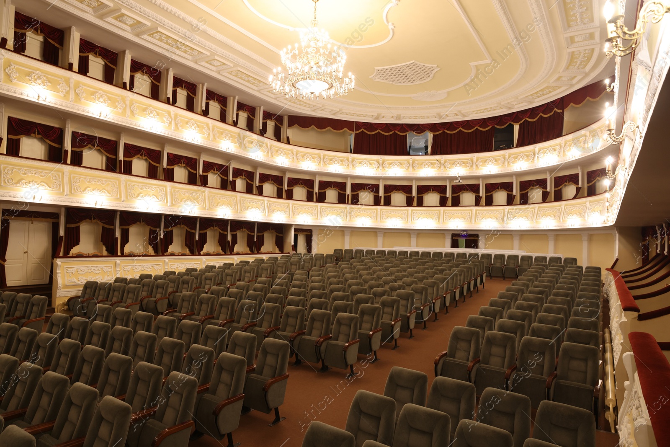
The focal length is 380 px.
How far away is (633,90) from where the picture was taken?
337cm

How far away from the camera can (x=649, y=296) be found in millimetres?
4664

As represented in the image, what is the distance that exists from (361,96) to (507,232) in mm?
7854

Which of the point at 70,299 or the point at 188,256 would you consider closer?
the point at 70,299

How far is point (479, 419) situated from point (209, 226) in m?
11.2

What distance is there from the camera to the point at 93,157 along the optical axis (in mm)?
10227

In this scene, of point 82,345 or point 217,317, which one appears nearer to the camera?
point 82,345

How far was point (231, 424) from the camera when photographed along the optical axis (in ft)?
10.0

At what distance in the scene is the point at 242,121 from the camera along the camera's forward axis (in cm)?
1455

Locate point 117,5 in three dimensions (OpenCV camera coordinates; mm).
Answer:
(-4900, -4923, 8562)

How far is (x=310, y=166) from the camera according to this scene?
1556 centimetres

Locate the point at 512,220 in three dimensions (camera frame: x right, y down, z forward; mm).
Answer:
(6645, -94, 14219)

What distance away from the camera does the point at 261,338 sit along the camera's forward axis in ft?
16.2

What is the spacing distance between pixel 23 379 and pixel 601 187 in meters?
15.4

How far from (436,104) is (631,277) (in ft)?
32.5

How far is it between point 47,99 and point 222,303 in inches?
256

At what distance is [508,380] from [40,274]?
34.3 feet

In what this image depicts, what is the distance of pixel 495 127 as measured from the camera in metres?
16.1

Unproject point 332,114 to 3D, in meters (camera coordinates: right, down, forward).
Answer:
(-0.10, -4.64, 16.12)

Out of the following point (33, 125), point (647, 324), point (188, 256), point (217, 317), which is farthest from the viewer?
point (188, 256)

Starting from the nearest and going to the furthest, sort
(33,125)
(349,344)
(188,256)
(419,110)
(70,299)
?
(349,344), (70,299), (33,125), (188,256), (419,110)

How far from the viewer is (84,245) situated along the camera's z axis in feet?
32.6

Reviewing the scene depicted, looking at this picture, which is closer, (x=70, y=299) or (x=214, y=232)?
(x=70, y=299)
